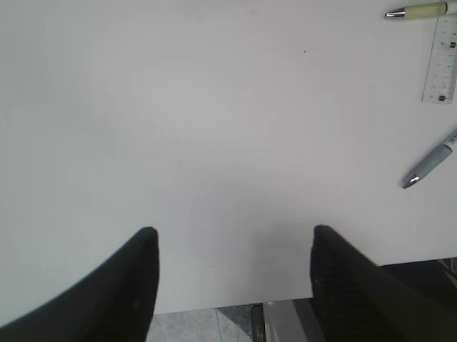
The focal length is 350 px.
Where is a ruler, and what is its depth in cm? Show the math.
Location: (441, 71)
Endpoints: (436, 103), (452, 16)
Apparent span = √((452 − 436)² + (103 − 16)²) = 88 px
Actual span ≈ 8.4 cm
Distance from the camera = focal length × actual span / apparent span = 350 × 8.4 / 88 = 33.4 cm
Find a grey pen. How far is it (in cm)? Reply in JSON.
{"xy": [443, 149], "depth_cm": 33.6}
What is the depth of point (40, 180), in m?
0.353
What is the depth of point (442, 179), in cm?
34.5
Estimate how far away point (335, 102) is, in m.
0.344
